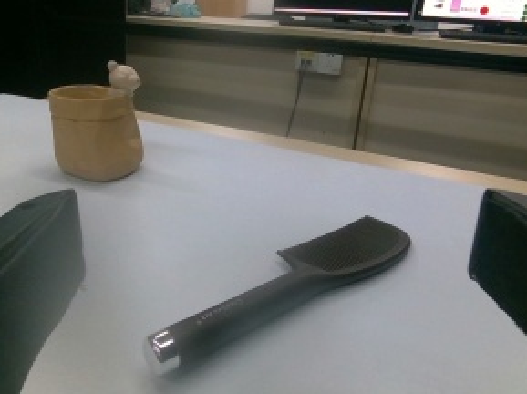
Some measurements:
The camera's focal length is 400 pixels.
* **closer one (the tan cup, the dark grey plastic wide-tooth comb):** the dark grey plastic wide-tooth comb
* **the tan cup grip opening:** 7.9 cm
